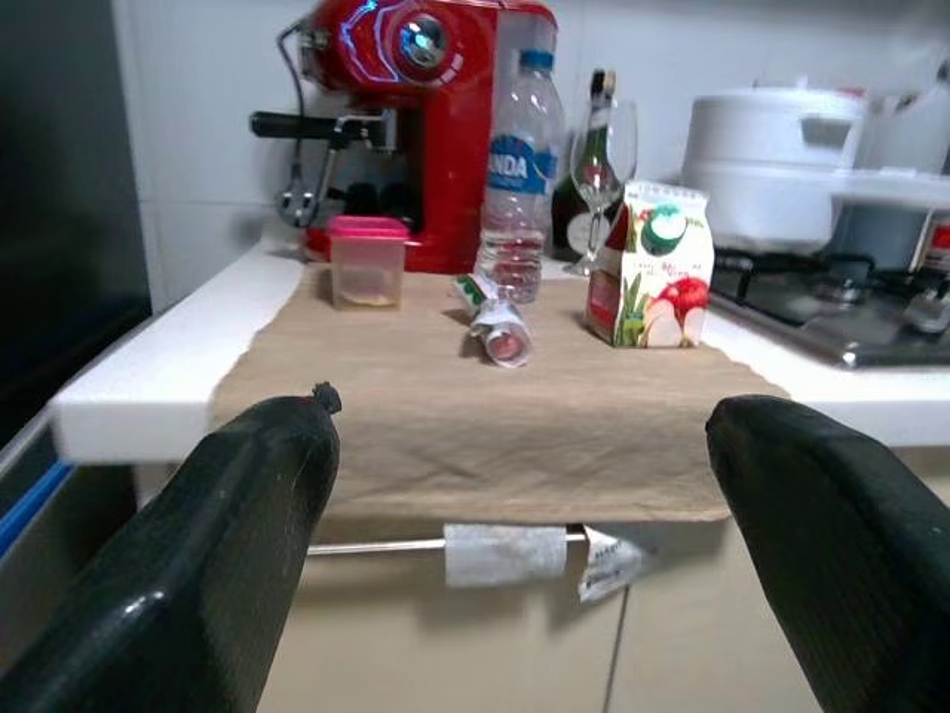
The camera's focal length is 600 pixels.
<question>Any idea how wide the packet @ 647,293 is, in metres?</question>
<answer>0.081 m</answer>
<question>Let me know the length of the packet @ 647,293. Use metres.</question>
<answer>0.115 m</answer>
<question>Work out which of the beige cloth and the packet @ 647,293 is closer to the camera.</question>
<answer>the beige cloth</answer>
